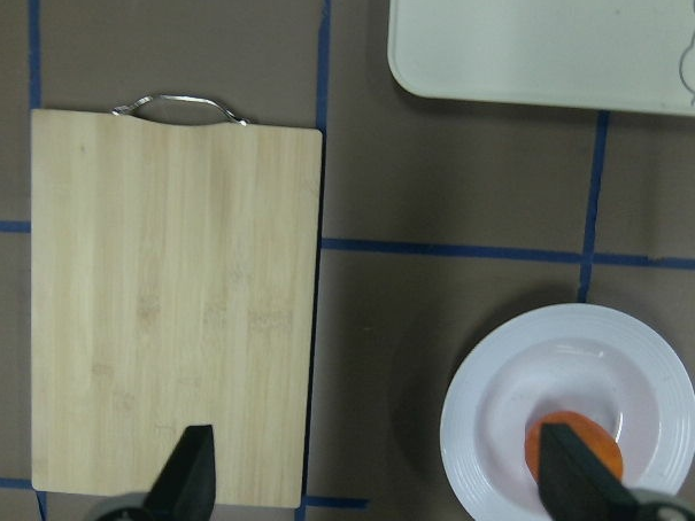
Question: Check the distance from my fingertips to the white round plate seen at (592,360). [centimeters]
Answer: About 37.8 cm.

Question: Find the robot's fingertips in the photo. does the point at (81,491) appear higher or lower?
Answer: Lower.

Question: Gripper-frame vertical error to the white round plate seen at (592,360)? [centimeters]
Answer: 7.6 cm down.

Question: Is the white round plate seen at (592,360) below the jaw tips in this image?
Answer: No.

